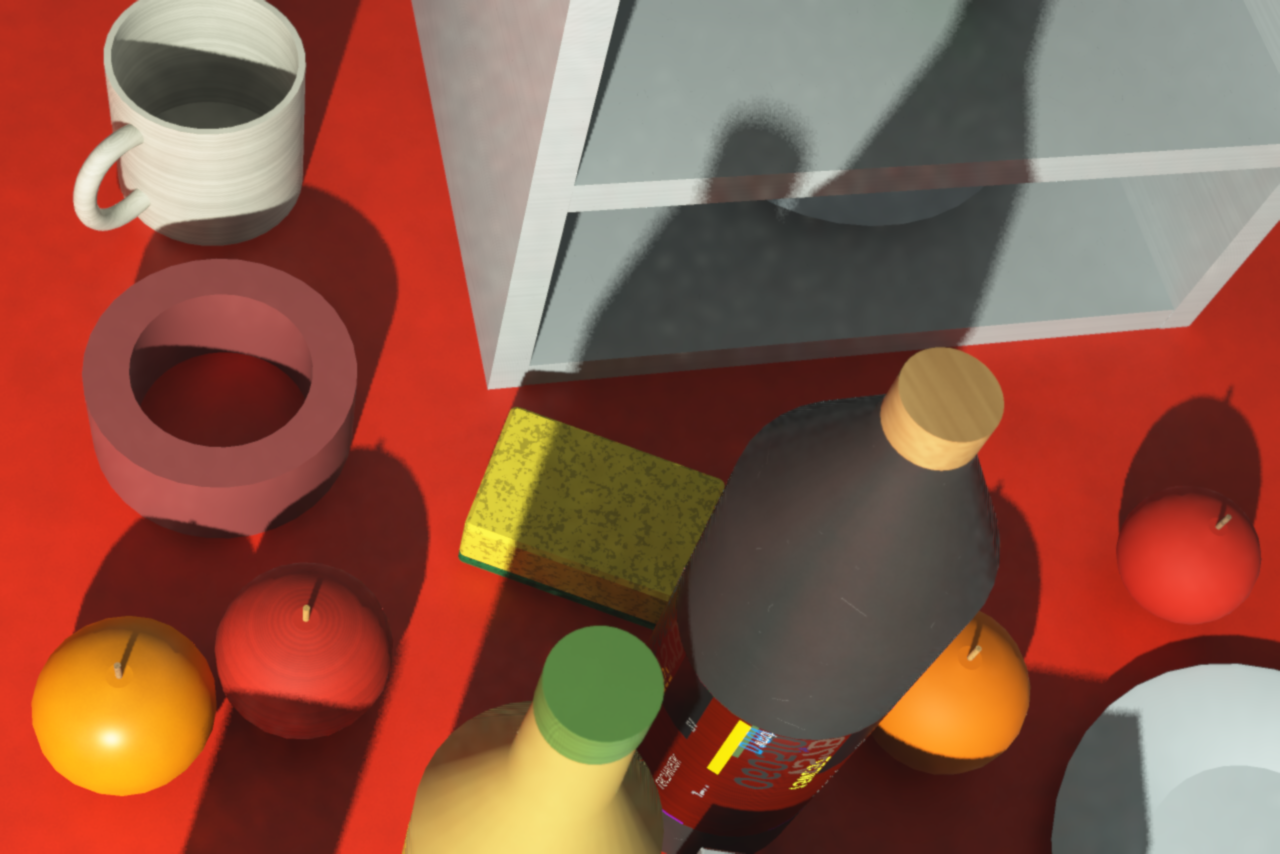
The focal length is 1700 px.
the mug near x=200, y=89 distance to camera (metres): 0.836
the bottle near x=820, y=597 distance to camera (metres): 0.500
the sponge near x=586, y=517 distance to camera (metres): 0.735
the spot at pixel x=1008, y=197 distance to camera (metres): 0.894
the spot at pixel x=1162, y=676 distance to camera (metres): 0.773
